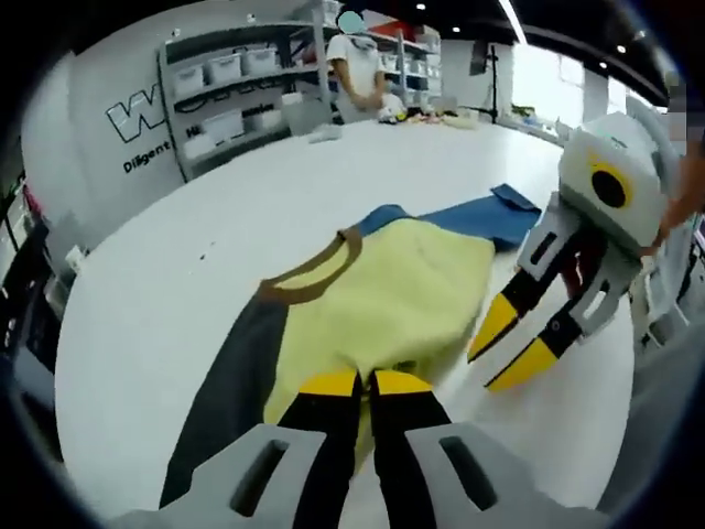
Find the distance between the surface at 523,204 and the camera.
Roughly 35.1 cm
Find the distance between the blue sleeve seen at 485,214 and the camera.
Roughly 33.7 cm
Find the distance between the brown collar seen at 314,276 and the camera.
Roughly 25.2 cm
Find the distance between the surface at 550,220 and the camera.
Roughly 11.7 cm
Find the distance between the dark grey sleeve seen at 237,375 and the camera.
Roughly 16.9 cm
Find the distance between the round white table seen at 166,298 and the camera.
Roughly 24.6 cm
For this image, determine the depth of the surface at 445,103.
Roughly 234.3 cm
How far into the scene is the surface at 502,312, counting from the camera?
Roughly 12.8 cm
